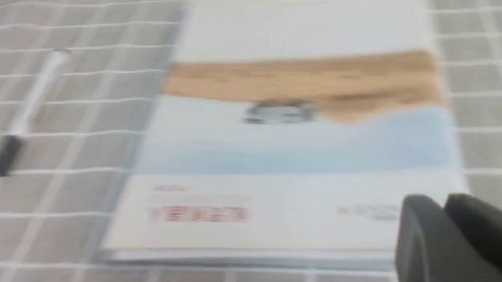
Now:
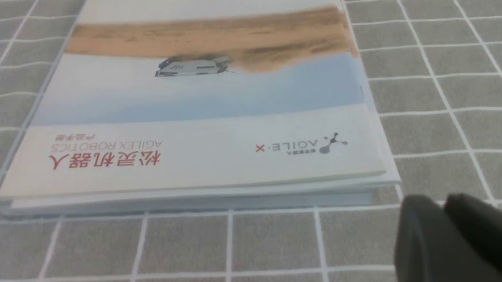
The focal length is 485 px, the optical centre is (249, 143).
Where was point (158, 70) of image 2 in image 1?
[247, 116]
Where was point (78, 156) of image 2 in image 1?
[174, 208]
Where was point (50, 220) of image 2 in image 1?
[146, 267]
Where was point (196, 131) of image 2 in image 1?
[281, 187]
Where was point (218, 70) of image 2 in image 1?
[304, 119]
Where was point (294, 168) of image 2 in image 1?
[377, 237]
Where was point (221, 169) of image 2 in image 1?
[305, 231]
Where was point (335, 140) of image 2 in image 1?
hidden
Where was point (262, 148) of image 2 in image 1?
[345, 211]
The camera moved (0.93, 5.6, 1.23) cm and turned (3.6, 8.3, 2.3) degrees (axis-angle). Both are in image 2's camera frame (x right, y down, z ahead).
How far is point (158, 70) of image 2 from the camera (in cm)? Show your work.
In image 1: (247, 116)
Lens distortion: small
Without the rotation = (247, 116) rotated by (-3.6, -8.3, -2.3) degrees = (176, 148)
Shift in y = 148 − 70 = 78 px
Pixels from centre = 148 − 143 = 5 px
Depth = (focal length × move down − pixels from centre × move ahead) ÷ shift = (485 × 5.6 − 5 × 1.23) ÷ 78 = (2716 − 6.15) ÷ 78 = 2709.85 ÷ 78 = 34.7 cm
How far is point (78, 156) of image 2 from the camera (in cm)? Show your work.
In image 1: (174, 208)
Lens distortion: small
Without the rotation = (174, 208) rotated by (-3.6, -8.3, -2.3) degrees = (102, 247)
Shift in y = 247 − 156 = 91 px
Pixels from centre = 247 − 143 = 104 px
Depth = (focal length × move down − pixels from centre × move ahead) ÷ shift = (485 × 5.6 − 104 × 1.23) ÷ 91 = (2716 − 127.92) ÷ 91 = 2588.08 ÷ 91 = 28.4 cm
